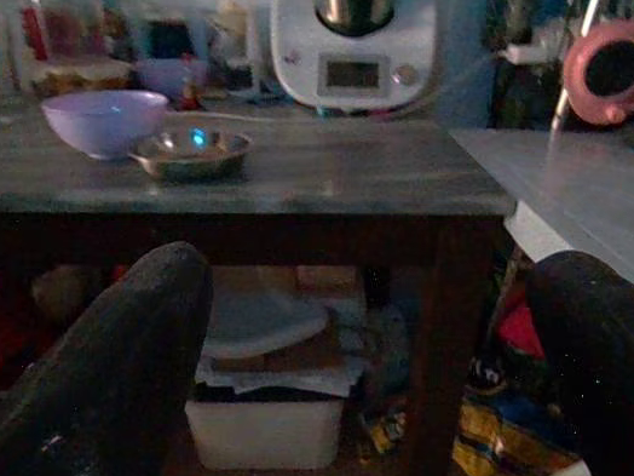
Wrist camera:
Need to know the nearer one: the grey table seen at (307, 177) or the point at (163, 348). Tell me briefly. The closer one is the point at (163, 348).
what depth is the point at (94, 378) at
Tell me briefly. Its depth is about 61 mm.
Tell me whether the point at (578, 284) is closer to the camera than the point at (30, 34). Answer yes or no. yes
